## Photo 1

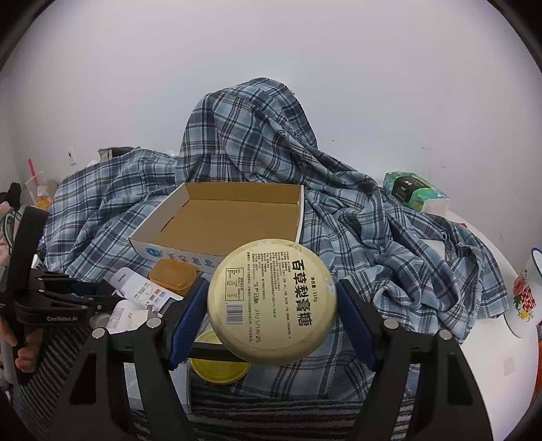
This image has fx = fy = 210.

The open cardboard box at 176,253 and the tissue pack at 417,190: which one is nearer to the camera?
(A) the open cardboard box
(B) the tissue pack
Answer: A
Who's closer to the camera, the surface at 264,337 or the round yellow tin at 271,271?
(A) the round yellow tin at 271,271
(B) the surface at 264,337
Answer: B
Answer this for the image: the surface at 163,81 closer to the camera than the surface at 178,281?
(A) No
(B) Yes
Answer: A
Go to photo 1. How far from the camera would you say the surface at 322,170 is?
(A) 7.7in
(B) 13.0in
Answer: B
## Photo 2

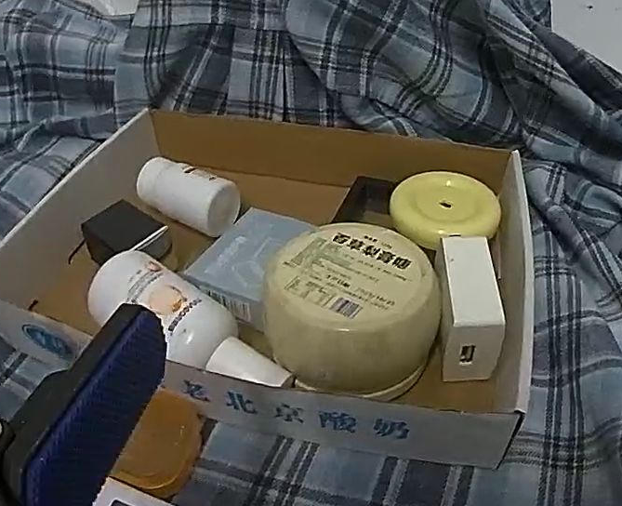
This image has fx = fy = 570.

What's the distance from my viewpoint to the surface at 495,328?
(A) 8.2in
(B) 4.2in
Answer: A
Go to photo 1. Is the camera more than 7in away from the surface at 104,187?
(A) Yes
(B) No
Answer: A
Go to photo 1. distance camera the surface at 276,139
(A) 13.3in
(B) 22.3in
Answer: A
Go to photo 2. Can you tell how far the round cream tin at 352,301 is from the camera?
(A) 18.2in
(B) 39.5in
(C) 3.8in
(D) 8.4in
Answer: D
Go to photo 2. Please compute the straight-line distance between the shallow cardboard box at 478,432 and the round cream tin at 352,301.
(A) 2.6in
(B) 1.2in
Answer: A
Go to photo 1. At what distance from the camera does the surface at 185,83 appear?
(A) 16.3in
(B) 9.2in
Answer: A
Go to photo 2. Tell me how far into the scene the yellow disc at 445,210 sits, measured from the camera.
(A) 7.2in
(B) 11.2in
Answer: B
